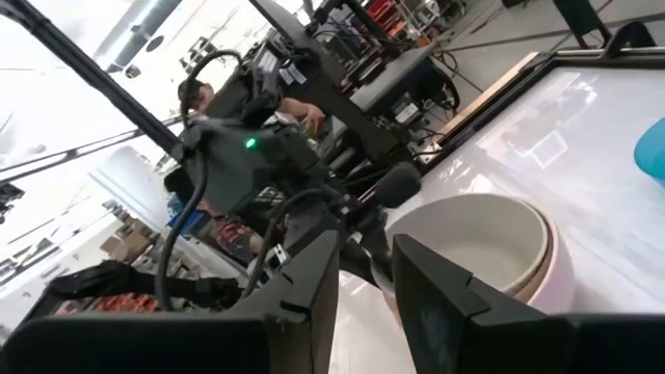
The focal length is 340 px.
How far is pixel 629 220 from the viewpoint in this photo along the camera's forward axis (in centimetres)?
31.7

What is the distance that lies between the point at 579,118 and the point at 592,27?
2.186 metres

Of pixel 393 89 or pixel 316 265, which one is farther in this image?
pixel 393 89

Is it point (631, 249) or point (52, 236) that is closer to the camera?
point (631, 249)

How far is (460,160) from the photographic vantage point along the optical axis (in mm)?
658

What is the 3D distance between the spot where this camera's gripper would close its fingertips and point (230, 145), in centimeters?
19.0

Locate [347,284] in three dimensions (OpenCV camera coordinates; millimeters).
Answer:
(22, 176, 611)

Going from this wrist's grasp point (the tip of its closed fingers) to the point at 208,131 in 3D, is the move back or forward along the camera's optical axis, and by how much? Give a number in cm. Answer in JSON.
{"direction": "forward", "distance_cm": 16.1}

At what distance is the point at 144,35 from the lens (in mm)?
2912

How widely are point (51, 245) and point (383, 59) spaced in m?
4.176

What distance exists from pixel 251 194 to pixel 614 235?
1.114ft

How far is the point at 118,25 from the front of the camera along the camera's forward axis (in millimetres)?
2815

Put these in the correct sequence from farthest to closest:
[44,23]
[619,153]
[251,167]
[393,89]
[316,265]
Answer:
[393,89]
[44,23]
[619,153]
[251,167]
[316,265]

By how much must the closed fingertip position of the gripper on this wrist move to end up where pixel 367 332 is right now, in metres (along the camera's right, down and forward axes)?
(0.035, 0.187, 0.362)

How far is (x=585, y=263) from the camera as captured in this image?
31.6 centimetres

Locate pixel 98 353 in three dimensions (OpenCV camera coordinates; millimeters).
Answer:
(-24, 17, 33)

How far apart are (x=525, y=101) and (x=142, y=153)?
3495 mm

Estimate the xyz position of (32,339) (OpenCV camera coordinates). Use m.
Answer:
(-0.030, 0.015, 0.033)

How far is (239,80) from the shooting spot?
30.7 cm

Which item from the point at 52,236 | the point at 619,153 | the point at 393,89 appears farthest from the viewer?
the point at 52,236

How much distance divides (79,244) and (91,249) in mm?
137

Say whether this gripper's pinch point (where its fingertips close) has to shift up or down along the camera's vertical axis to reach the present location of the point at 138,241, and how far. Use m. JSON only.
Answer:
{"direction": "down", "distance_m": 0.544}

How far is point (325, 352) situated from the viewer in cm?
8.0

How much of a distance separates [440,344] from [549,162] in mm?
480

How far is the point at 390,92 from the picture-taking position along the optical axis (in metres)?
1.090

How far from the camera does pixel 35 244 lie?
360.2 centimetres

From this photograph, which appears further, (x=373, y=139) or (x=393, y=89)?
(x=393, y=89)
